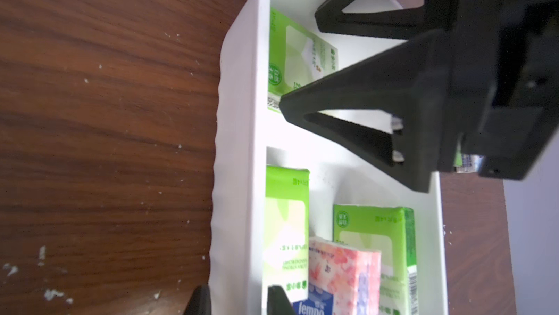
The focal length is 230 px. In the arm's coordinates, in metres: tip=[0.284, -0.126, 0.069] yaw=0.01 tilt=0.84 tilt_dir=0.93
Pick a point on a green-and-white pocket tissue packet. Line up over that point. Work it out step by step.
Green-and-white pocket tissue packet: pixel (287, 182)
Where the gripper would land: (242, 289)
Gap right in the image ≈ 0.041 m
Gap up in the image ≈ 0.044 m
Image right, in the arm's axes = (cos(yaw), sin(yaw)) = (cos(0.01), sin(0.01)) = (1.000, 0.010)
Image up, in the arm's axes = (-sin(yaw), cos(yaw)) = (-0.010, 1.000)
Move = gap right × image right + gap up × image up = 0.041 × (1.000, 0.010) + 0.044 × (-0.010, 1.000) = (0.041, 0.044) m
Target = tip + move = (0.284, -0.126) + (0.041, 0.044) = (0.325, -0.082) m
Distance to move = √(0.041² + 0.044²) = 0.060 m
Lined up before moving (within 0.02 m)? 0.060 ≥ 0.02, so no
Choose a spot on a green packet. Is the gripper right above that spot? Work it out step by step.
Green packet: pixel (303, 58)
Where the gripper would land: (242, 289)
Gap right in the image ≈ 0.056 m
Gap up in the image ≈ 0.120 m
Image right, in the arm's axes = (cos(yaw), sin(yaw)) = (cos(0.01), sin(0.01)) = (1.000, 0.010)
Image up, in the arm's axes = (-sin(yaw), cos(yaw)) = (-0.010, 1.000)
Move = gap right × image right + gap up × image up = 0.056 × (1.000, 0.010) + 0.120 × (-0.010, 1.000) = (0.055, 0.121) m
Target = tip + move = (0.284, -0.126) + (0.055, 0.121) = (0.339, -0.005) m
Distance to move = √(0.055² + 0.121²) = 0.133 m
Lined up (within 0.02 m)? 0.133 ≥ 0.02, so no
